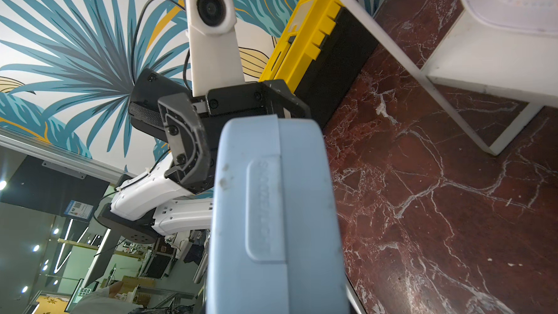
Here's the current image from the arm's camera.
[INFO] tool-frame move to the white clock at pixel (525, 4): Right: 0.146 m; up: 0.110 m; forward: 0.089 m
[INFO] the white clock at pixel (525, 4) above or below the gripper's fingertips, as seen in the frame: Above
